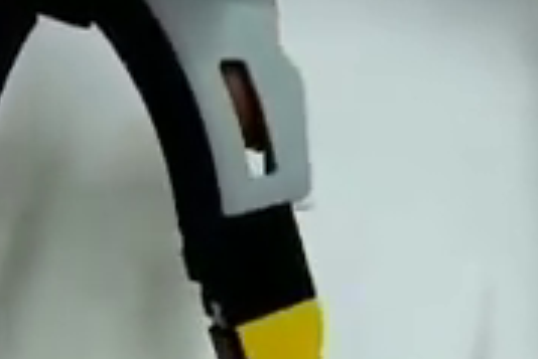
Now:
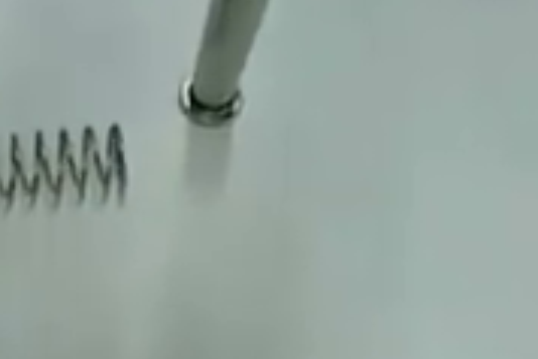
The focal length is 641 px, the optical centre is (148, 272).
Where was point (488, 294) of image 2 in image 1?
out of view
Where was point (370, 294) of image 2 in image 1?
out of view
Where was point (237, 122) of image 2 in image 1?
out of view
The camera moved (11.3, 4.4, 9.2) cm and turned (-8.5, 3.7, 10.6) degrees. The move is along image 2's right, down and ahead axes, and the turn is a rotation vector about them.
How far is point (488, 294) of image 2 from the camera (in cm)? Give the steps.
Same point in image 1: out of view, so can't triangulate
Depth by eye ≈ 16.1 cm
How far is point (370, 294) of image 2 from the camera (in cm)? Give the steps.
Same point in image 1: out of view, so can't triangulate
Depth by eye ≈ 15.9 cm
